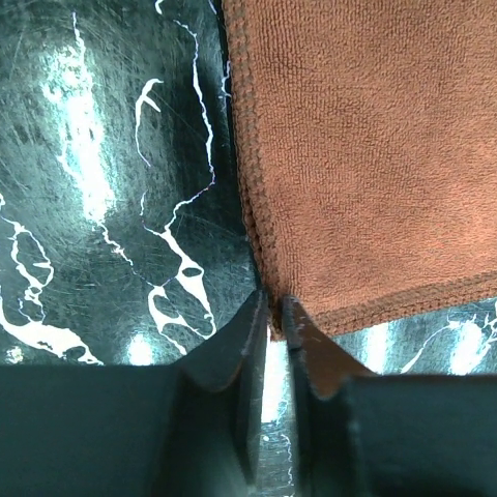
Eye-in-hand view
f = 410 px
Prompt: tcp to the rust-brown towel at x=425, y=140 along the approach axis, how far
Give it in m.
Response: 0.045 m.

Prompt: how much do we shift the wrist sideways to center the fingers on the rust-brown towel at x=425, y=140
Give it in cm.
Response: Right by 5.5 cm.

